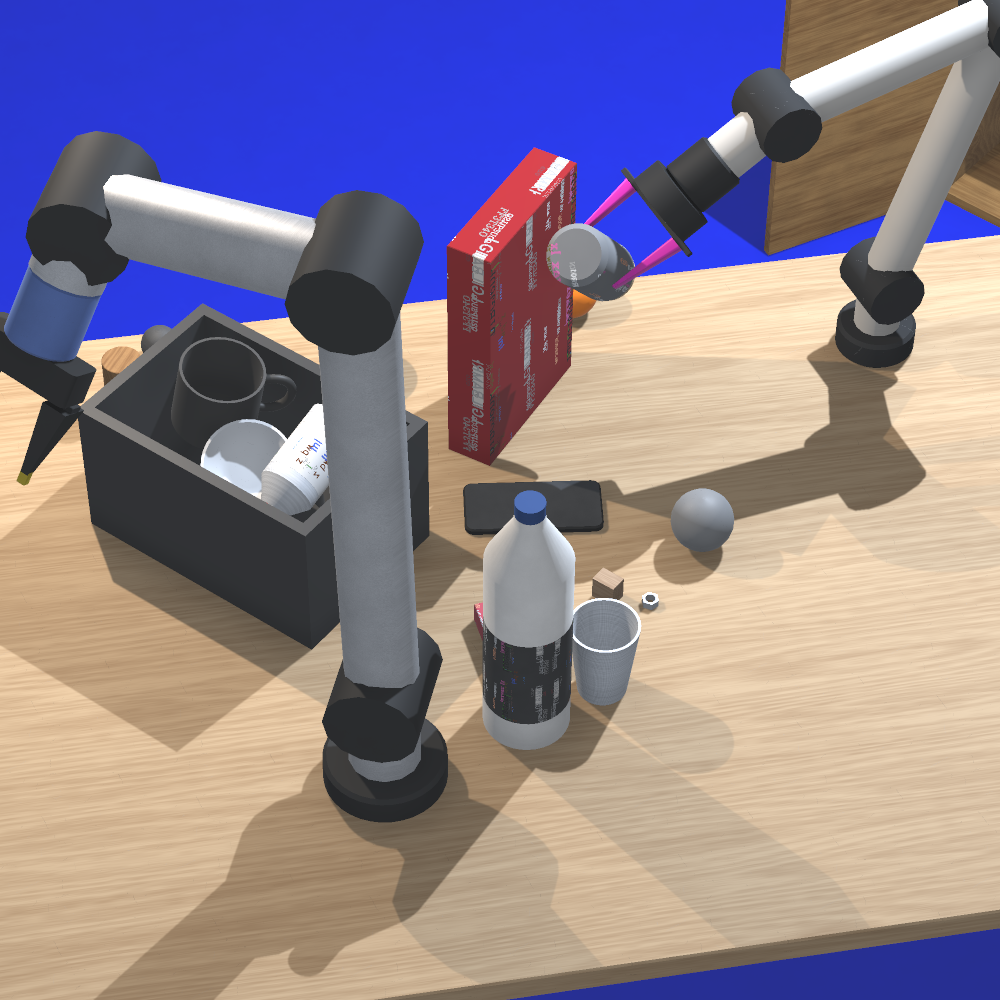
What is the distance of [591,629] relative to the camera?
123.53 inches

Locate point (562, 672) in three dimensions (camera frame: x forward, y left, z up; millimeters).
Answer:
(3041, -61, -169)

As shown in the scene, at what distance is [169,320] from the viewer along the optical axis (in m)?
4.76

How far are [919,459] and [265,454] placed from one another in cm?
72.0

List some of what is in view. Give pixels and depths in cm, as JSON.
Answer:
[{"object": "block", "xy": [607, 585], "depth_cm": 322.0}, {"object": "mug", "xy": [221, 388], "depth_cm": 328.2}]

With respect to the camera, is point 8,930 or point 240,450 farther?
point 240,450

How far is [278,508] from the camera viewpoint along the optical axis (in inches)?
123.28

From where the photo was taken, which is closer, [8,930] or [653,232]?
[8,930]

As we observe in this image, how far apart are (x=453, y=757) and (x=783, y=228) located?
1932 millimetres

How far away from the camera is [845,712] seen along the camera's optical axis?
313.8cm

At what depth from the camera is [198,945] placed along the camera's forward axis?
2.94 metres

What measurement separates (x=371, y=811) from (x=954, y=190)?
7.391 ft

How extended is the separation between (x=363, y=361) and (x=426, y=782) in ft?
1.85

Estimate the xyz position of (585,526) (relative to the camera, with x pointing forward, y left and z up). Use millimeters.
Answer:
(3304, -91, -28)

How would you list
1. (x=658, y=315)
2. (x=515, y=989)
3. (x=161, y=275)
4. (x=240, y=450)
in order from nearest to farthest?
(x=515, y=989) → (x=240, y=450) → (x=658, y=315) → (x=161, y=275)

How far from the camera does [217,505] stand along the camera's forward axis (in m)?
3.14

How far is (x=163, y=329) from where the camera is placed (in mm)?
3462

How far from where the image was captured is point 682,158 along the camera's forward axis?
125.82 inches
